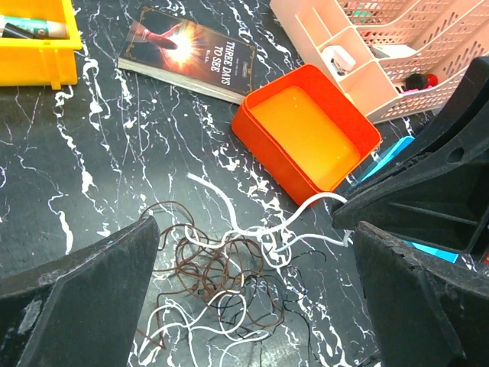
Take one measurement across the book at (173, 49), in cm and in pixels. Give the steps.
Physical span ≈ 20.1 cm
Edge pixels: (128, 35), (251, 73)
Span in pixels = √((251 − 128)² + (73 − 35)²) = 129 px
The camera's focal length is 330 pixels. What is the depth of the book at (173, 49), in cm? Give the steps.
Distance from the camera = focal length × physical span / span in pixels = 330 × 20.1 / 129 = 51.4 cm
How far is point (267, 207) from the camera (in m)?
0.478
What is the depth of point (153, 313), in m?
0.364
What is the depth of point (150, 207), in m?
0.413
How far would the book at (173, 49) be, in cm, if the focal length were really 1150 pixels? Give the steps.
Distance from the camera = focal length × physical span / span in pixels = 1150 × 20.1 / 129 = 179.2 cm
